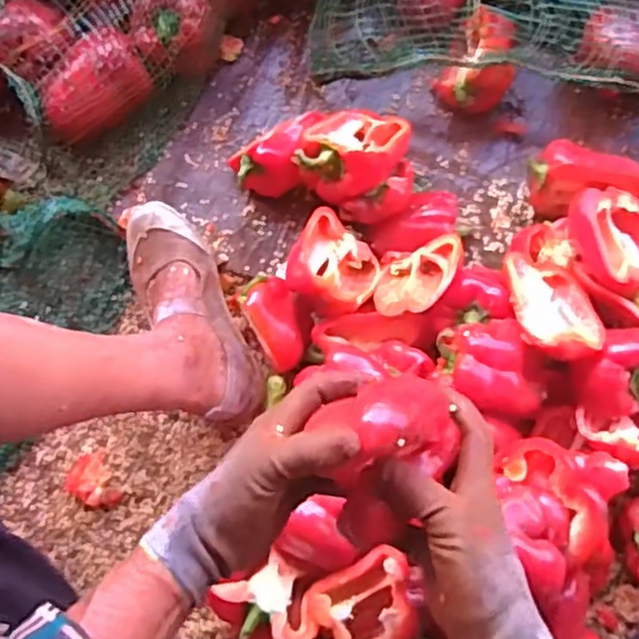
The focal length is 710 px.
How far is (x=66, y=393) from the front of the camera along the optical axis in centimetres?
51.7

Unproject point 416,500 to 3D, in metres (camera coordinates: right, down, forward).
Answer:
(0.058, 0.107, 0.434)

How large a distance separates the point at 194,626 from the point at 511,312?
415mm

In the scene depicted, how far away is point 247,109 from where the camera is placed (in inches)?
31.48

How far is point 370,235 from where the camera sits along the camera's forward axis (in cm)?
73.6

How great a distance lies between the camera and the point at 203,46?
2.499ft

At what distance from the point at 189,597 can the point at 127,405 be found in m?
0.21

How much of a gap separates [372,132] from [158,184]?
0.804ft

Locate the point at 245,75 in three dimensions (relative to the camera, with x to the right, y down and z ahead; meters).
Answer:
(-0.087, -0.288, 0.806)

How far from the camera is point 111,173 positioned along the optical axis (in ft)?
2.58

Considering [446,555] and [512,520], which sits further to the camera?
[512,520]

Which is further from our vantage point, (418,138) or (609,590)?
(418,138)

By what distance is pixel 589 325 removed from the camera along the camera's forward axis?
2.124 feet

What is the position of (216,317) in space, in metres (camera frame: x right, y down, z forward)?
(-0.104, -0.004, 0.712)

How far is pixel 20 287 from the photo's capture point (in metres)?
0.78

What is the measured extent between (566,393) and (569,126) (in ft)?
1.06

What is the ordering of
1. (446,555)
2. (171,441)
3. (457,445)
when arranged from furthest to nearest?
(171,441), (457,445), (446,555)

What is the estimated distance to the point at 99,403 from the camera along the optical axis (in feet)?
1.82

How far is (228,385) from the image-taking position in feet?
2.26

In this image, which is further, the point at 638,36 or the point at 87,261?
the point at 87,261

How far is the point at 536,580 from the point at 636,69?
511 millimetres

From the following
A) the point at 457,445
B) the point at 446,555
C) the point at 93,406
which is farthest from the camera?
the point at 93,406

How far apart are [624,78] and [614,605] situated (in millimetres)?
520
